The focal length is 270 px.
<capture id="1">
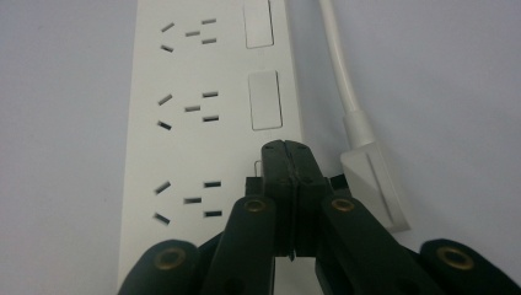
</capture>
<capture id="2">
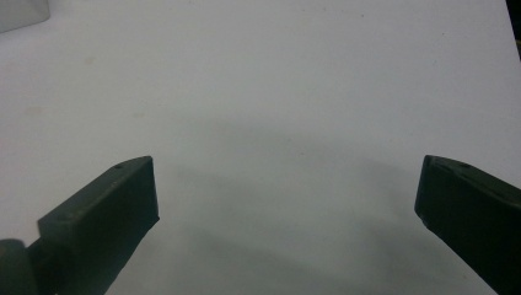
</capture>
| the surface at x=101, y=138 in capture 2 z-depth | 5.4 in |
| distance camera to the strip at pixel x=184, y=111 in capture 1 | 5.2 in |
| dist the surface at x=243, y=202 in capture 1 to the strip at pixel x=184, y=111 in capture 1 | 2.9 in |
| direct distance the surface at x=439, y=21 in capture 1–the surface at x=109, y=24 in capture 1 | 8.3 in |
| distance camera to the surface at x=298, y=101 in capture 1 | 4.9 in |
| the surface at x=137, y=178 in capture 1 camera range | 4.9 in |
